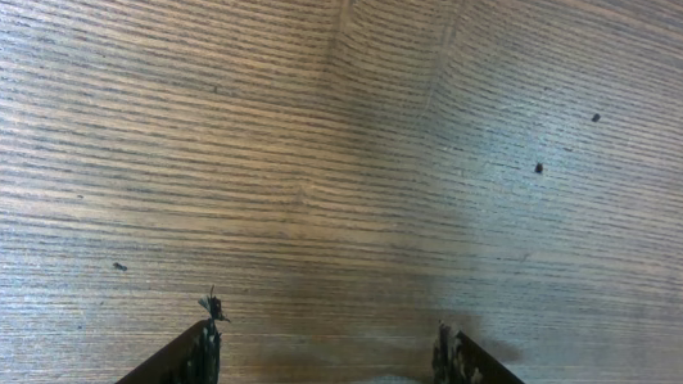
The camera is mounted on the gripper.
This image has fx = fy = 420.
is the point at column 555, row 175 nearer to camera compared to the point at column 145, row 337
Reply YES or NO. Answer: NO
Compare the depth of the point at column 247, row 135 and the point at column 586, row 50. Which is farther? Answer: That's the point at column 586, row 50.
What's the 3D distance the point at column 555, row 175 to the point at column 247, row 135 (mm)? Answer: Around 122 millimeters.
